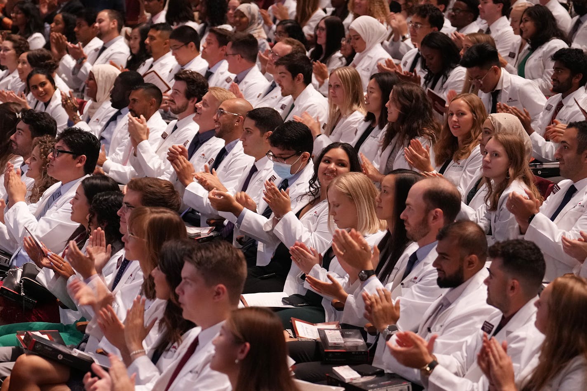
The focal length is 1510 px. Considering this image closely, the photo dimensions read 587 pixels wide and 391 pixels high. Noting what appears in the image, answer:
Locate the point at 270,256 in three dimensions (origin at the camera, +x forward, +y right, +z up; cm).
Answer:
(1123, -17, -45)

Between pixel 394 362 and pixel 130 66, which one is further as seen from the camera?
pixel 130 66

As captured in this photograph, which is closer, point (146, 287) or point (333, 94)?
point (146, 287)

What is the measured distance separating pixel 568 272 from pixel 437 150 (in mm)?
2956

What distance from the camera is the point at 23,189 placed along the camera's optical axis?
1182 centimetres

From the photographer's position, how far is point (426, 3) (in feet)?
58.6

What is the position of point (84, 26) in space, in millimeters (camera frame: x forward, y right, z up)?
(22953, -3181, 2577)

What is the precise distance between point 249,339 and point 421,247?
118 inches

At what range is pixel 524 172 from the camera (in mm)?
10422

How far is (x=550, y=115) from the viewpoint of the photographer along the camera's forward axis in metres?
13.8

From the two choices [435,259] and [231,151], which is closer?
[435,259]

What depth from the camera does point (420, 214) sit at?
8.35 metres

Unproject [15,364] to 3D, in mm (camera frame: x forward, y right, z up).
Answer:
(7531, -1385, -843)

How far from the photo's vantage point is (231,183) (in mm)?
12969

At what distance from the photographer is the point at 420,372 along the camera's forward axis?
264 inches

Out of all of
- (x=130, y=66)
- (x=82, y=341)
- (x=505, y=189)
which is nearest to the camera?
(x=82, y=341)

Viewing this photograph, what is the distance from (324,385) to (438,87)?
29.7 feet

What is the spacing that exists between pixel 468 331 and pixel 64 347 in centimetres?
202

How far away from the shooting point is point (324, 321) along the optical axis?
9.20 metres

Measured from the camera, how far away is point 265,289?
10.6 meters

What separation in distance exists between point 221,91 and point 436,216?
6245mm

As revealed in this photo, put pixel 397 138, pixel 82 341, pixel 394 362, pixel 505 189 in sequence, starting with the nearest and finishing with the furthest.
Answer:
pixel 394 362 → pixel 82 341 → pixel 505 189 → pixel 397 138

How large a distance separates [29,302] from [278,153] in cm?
249
